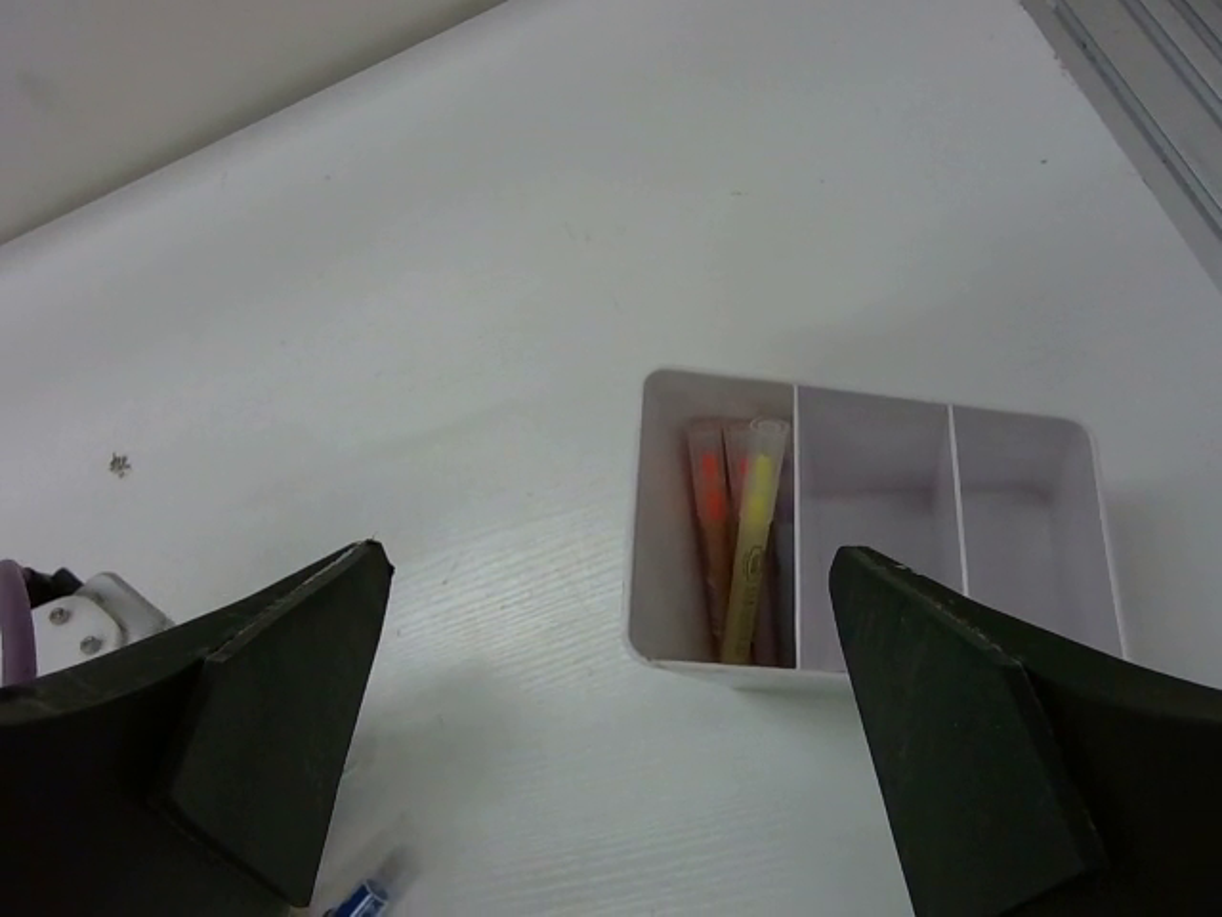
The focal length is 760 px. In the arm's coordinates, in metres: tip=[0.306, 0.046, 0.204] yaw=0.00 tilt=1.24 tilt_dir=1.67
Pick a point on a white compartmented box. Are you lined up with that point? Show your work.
White compartmented box: pixel (982, 497)
Spot straight below the gripper: (730, 648)
Error right in the picture ≈ 0.103 m
Error up in the picture ≈ 0.063 m
Picture right, in the arm's axes = (cos(yaw), sin(yaw)) = (cos(0.00), sin(0.00)) = (1.000, 0.000)
Picture up, in the arm's axes = (-sin(yaw), cos(yaw)) = (0.000, 1.000)
Move = error right × picture right + error up × picture up = 0.103 × (1.000, 0.000) + 0.063 × (0.000, 1.000) = (0.103, 0.063) m
Target = tip + move = (0.306, 0.046) + (0.103, 0.063) = (0.409, 0.109) m
Length of the move = √(0.103² + 0.063²) = 0.121 m
Lined up (within 0.02 m)? 0.121 ≥ 0.02, so no
